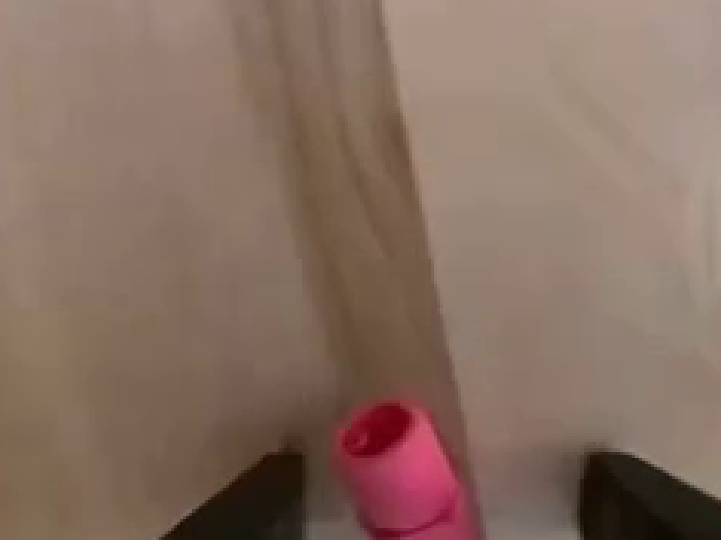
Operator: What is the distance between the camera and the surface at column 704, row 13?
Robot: approximately 9.4 centimeters
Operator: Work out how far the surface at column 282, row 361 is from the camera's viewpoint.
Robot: approximately 10.1 centimeters
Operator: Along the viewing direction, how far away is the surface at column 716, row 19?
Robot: approximately 9.4 centimeters
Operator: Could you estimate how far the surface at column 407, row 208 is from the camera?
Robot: approximately 9.8 centimeters
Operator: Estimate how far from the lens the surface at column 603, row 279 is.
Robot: approximately 10.0 centimeters
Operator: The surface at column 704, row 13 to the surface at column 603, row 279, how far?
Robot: approximately 2.7 centimeters
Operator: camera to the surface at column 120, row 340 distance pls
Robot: approximately 10.1 centimeters
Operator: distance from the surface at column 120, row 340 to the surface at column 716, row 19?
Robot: approximately 6.6 centimeters
